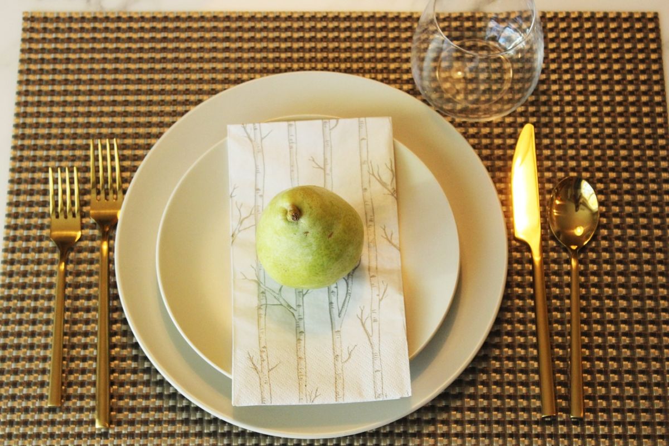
[request] how long is the thing, the gold spoon
(Unit: centimeters)
[reply] 18.0
[request] Looking at the picture, what's the actual width of the green pear? (Unit: centimeters)
[reply] 6.9
[request] How much does the gold fork at (104,221) measure along its longest side? (Unit: centimeters)
[reply] 21.4
[request] Which is further into the scene, the large white dinner plate at (340,103) or the green pear?
[reply] large white dinner plate
